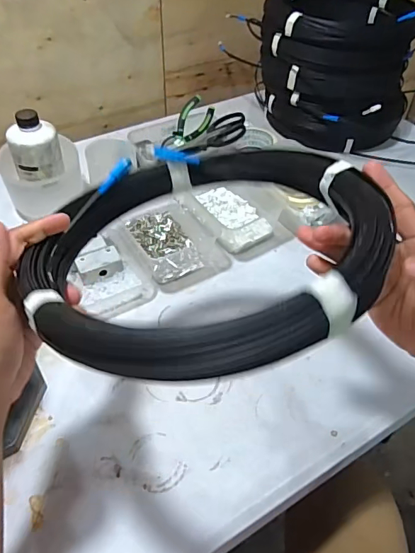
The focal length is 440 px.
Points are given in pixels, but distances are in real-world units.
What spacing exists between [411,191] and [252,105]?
1.299 ft

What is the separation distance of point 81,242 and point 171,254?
0.289 meters

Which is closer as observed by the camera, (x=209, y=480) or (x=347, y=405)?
(x=209, y=480)

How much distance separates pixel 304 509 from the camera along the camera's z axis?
0.628m

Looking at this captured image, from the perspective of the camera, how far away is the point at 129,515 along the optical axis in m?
0.442

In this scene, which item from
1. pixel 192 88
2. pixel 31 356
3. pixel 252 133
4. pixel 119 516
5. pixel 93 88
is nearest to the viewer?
pixel 31 356

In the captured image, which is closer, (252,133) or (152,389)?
(152,389)

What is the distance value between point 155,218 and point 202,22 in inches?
21.48

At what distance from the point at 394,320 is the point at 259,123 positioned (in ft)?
2.195

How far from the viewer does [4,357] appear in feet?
0.974

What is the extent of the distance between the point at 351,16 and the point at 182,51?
370 mm

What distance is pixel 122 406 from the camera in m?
0.527

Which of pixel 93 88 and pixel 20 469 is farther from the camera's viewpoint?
pixel 93 88

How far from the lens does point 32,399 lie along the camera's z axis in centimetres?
51.1

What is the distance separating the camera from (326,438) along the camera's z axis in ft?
1.631

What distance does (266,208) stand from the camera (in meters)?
0.739

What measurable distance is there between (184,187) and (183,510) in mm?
329

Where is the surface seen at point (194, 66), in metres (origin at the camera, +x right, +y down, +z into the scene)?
(-0.031, -0.503, 1.060)

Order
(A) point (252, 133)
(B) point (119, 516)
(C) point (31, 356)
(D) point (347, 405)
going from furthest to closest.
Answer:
(A) point (252, 133) → (D) point (347, 405) → (B) point (119, 516) → (C) point (31, 356)

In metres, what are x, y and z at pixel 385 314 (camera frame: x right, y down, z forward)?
(0.153, 0.033, 0.382)

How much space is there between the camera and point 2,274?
11.73 inches

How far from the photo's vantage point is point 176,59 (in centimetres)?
102.3

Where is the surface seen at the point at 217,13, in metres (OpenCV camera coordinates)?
(0.022, -0.594, 1.002)
